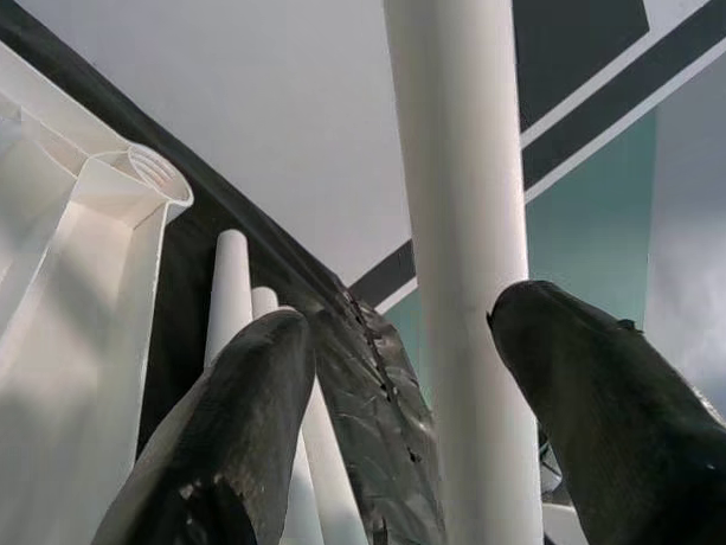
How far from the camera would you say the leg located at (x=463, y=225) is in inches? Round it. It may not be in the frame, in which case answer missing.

4

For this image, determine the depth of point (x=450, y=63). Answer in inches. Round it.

4

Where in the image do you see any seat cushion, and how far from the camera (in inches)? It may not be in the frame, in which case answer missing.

missing

